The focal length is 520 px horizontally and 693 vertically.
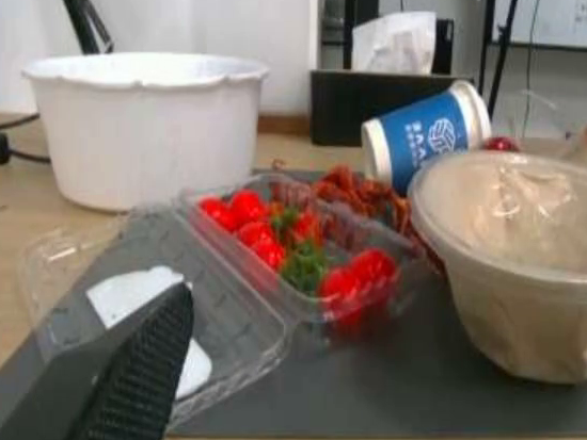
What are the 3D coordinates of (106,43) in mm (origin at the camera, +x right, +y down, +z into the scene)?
(-224, -161, 668)

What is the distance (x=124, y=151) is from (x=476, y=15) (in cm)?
244.8

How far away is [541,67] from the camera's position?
8.974ft

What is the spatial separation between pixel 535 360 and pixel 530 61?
9.338ft

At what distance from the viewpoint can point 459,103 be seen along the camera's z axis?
1.636 ft

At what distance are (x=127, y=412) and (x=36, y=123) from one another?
0.73m

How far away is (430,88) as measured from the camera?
0.69m

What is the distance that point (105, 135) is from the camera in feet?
1.46

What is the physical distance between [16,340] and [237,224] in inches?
6.15

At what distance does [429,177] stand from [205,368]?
15.0 centimetres

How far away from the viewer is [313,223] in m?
0.37

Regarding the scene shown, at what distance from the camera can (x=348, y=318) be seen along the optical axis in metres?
0.29

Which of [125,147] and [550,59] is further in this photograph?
[550,59]

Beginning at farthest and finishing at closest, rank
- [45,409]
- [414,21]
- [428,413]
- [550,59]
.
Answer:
1. [550,59]
2. [414,21]
3. [428,413]
4. [45,409]

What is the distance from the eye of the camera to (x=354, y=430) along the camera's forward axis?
232 millimetres

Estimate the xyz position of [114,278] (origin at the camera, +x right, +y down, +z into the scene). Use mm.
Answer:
(-112, 29, 348)

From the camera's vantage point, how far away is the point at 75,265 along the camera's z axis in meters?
0.37

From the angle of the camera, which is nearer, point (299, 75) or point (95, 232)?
point (95, 232)

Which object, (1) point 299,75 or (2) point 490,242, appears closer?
(2) point 490,242

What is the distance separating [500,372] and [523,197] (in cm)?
12.2

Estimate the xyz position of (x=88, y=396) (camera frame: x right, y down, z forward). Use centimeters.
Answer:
(-3.3, 2.1, 8.7)

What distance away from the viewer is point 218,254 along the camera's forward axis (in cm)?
33.3

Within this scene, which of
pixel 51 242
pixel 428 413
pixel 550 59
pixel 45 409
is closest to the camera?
pixel 45 409
